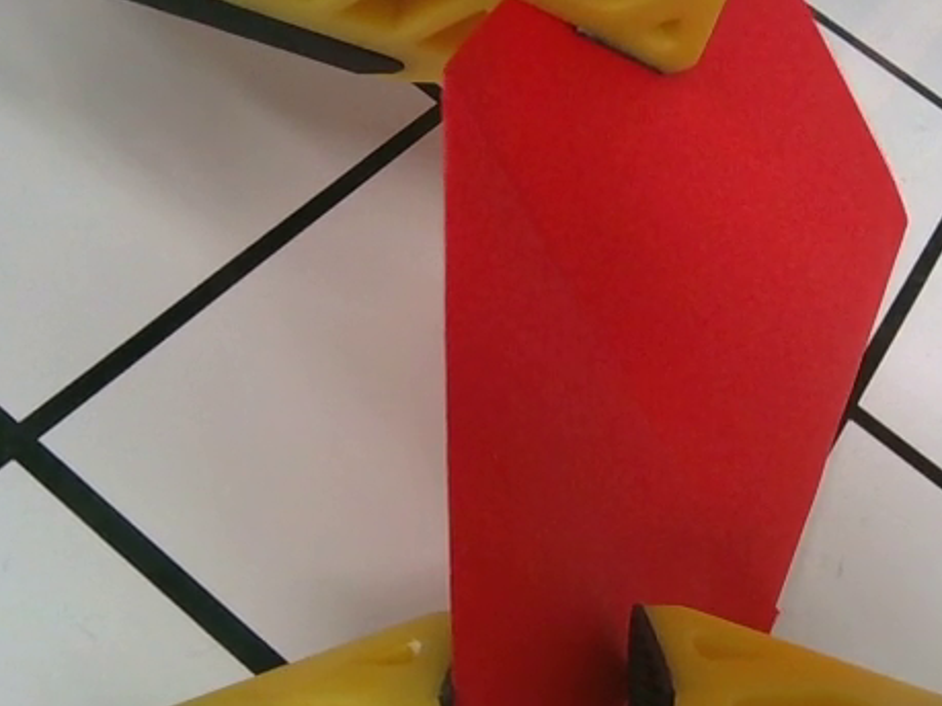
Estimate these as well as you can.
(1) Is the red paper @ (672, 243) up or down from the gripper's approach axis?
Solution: Up
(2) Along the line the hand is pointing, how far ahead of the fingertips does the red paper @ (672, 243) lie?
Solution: 32 millimetres
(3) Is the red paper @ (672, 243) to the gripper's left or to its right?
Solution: Right
